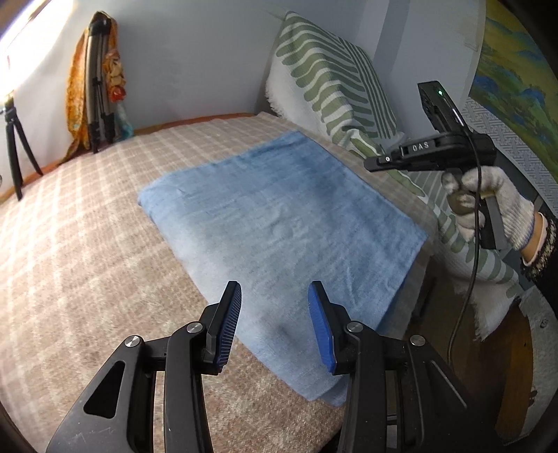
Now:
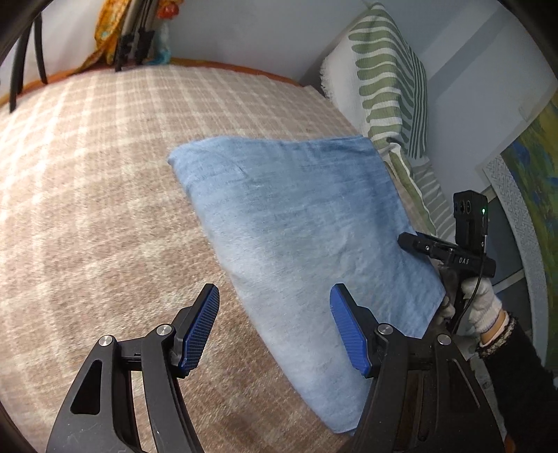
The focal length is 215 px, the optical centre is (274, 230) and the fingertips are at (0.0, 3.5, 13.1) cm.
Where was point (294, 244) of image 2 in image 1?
[222, 227]
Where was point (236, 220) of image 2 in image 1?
[177, 222]
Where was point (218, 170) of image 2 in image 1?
[165, 196]
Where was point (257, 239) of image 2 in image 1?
[191, 230]
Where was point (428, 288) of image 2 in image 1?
[403, 236]
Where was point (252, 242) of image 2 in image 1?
[188, 232]
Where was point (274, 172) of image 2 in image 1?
[207, 184]
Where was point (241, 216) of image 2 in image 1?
[180, 218]
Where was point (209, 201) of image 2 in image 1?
[160, 217]
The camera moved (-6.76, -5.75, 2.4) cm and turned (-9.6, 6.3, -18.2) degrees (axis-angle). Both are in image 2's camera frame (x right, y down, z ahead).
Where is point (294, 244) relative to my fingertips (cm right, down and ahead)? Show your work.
Same point in image 1: (222, 227)
Lens distortion: small
Without the rotation = (222, 227) rotated by (9.6, -6.3, 18.2) degrees = (205, 169)
Disparity in x = 205 - 294 = -89 px
Pixels from centre = 205 - 274 = -69 px
Depth = (focal length * move right - pixels from centre * move ahead) / disparity = (215 * (-6.76) - (-69) * 2.4) / (-89) = (-1453.4 - (-165.6)) / (-89) = -1287.8 / (-89) = 14.5 cm
Right of the camera = (x - centre x) * depth / focal length = (294 - 274) * 14.5 / 215 = 1.3 cm
Down from the camera = (y - centre y) * depth / focal length = (244 - 230) * 14.5 / 215 = 0.9 cm
Offset = (right, down, depth) - fingertips = (1.3, 0.9, 14.5) - (0.0, 3.5, 13.1) = (1.3, -2.6, 1.4) cm
Would the fingertips close on that exact spot? no
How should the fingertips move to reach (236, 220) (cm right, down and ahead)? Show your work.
Same point in image 1: (177, 222)
Lens distortion: too large to triangulate
Estimated depth ~ 13.4 cm
Right of the camera = (x - centre x) * depth / focal length = (236 - 274) * 13.4 / 215 = -2.4 cm
Down from the camera = (y - centre y) * depth / focal length = (220 - 230) * 13.4 / 215 = -0.6 cm
Offset = (right, down, depth) - fingertips = (-2.4, -0.6, 13.4) - (0.0, 3.5, 13.1) = (-2.4, -4.1, 0.3) cm
Would the fingertips close on that exact spot? no
